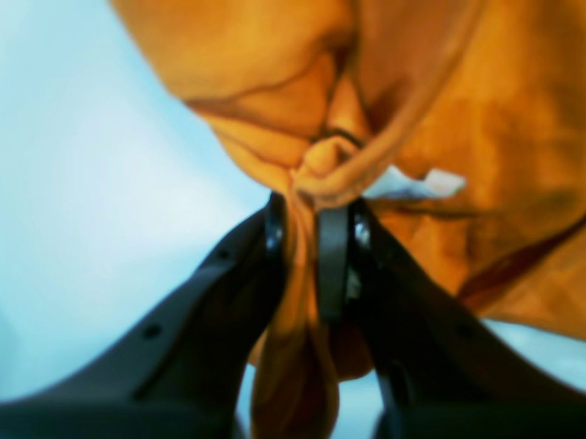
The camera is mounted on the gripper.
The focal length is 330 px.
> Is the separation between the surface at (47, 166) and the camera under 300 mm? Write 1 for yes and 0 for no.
1
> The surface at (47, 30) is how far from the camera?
132 mm.
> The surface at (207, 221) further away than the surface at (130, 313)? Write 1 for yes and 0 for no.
0
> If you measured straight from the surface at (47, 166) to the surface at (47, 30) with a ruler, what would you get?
59 mm.
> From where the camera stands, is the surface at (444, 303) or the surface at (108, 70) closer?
The surface at (444, 303).
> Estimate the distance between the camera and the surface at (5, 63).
142 mm.
